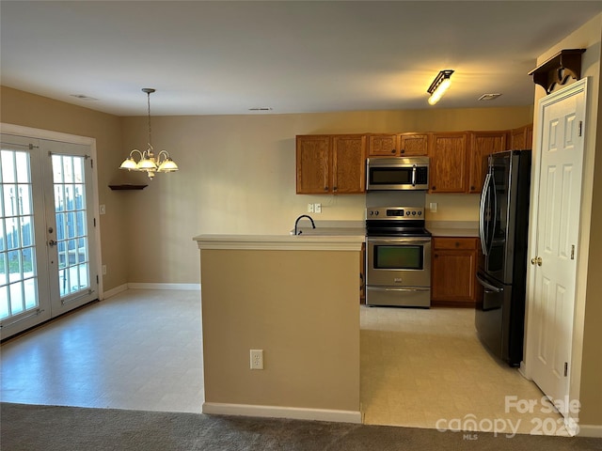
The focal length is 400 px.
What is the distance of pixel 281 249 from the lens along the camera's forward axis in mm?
2473

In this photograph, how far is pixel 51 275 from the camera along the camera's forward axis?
4.43 meters

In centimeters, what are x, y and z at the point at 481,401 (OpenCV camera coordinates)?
(124, 121, 275)

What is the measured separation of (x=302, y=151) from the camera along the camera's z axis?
516cm

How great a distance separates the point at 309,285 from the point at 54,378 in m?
2.24

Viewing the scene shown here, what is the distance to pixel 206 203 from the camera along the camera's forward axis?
5.68 metres

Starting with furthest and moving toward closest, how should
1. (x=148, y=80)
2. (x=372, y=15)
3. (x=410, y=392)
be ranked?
(x=148, y=80), (x=410, y=392), (x=372, y=15)

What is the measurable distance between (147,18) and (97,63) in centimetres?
109

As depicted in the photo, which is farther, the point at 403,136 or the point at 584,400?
the point at 403,136

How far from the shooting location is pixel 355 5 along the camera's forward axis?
2.12 metres

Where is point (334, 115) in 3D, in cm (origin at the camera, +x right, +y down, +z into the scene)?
(45, -149, 537)

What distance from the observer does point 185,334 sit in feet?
13.3

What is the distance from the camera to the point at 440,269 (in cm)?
479

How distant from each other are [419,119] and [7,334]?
17.1 ft

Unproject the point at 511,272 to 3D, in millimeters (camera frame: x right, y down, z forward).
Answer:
(1660, 375, 3156)

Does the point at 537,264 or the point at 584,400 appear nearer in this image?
the point at 584,400

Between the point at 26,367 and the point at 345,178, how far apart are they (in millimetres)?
3822

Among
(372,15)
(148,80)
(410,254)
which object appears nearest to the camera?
(372,15)

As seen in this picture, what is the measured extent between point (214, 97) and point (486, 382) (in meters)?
3.74

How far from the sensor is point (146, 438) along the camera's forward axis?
2371 millimetres

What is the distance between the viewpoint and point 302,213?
18.2ft

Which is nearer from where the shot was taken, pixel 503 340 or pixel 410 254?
pixel 503 340

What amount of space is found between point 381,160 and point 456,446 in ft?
11.1
